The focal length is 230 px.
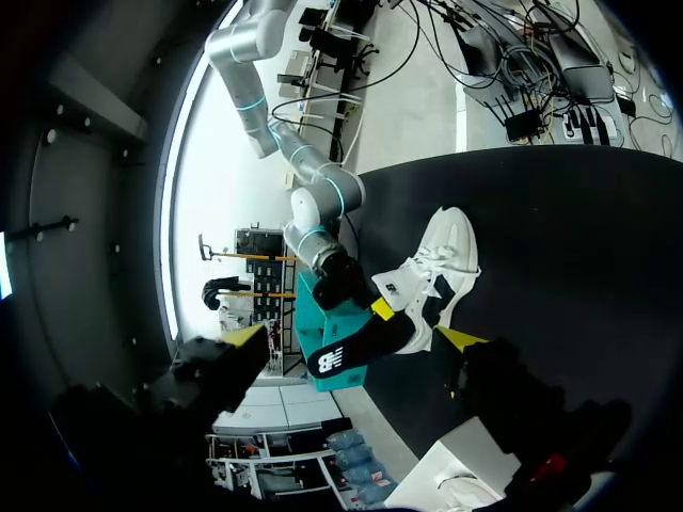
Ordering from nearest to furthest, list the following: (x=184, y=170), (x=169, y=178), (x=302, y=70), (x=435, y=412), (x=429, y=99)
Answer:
1. (x=435, y=412)
2. (x=429, y=99)
3. (x=169, y=178)
4. (x=184, y=170)
5. (x=302, y=70)

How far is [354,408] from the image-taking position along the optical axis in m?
2.32

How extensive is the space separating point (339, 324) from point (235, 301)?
3.02 meters

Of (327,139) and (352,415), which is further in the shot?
(327,139)

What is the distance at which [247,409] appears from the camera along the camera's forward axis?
92.05 inches

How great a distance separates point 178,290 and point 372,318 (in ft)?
11.71

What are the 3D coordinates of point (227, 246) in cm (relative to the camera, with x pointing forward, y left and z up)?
(291.5, 171.3, 5.1)

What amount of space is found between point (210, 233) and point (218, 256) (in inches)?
22.89

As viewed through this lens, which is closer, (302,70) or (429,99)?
(429,99)

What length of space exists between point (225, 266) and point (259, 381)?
1.86 metres

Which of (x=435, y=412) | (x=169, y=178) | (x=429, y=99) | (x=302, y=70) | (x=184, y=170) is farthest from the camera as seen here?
(x=302, y=70)

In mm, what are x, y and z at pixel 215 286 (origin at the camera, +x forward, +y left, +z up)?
(2381, 1609, -438)

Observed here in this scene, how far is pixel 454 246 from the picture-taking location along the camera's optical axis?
32.4 cm

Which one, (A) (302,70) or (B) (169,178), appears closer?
(B) (169,178)

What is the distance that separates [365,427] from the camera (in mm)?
2024

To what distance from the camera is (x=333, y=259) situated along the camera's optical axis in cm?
48.0

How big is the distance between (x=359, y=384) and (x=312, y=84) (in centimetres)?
321.1

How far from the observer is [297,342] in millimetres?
3608

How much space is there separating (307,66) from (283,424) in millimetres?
5146

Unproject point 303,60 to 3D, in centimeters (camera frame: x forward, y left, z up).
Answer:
(258.4, 69.4, 304.4)

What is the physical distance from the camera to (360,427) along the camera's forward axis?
213.9cm

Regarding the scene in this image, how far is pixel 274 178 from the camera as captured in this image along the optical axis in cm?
300.4

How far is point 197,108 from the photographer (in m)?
2.25
